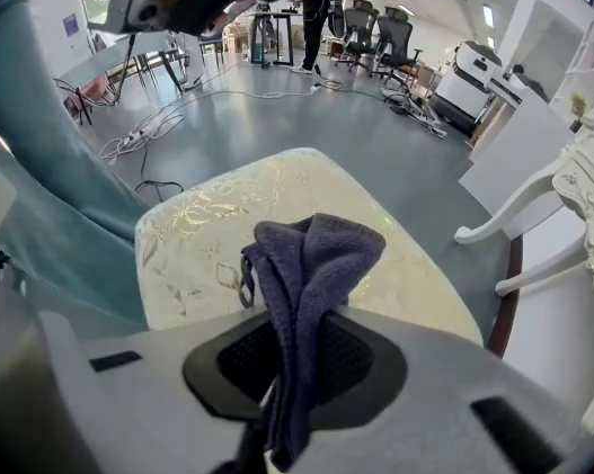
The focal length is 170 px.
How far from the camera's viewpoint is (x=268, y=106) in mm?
1045

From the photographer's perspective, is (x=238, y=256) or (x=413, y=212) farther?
(x=413, y=212)

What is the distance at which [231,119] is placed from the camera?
0.935 meters

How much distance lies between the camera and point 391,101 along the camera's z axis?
129.7cm

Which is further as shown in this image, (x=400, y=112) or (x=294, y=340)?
(x=400, y=112)

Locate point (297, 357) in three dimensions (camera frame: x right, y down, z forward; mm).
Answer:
(0, 65, 82)

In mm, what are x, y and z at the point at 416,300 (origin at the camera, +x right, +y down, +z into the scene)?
(98, 54, 120)

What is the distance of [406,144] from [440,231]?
2.312 feet

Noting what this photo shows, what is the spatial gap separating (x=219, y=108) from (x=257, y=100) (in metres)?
0.317

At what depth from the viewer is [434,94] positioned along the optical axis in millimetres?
1325

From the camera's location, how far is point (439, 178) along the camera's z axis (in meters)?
0.845

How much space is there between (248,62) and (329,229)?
325.6cm

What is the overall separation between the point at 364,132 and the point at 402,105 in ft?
2.857

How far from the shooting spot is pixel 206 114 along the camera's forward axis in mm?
965

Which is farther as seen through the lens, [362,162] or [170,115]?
[170,115]

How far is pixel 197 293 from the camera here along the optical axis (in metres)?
0.112

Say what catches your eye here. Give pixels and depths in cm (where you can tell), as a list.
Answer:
- seat (200,234): 13.1 cm
- cloth (315,262)

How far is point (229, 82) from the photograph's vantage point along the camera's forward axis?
129.4 centimetres
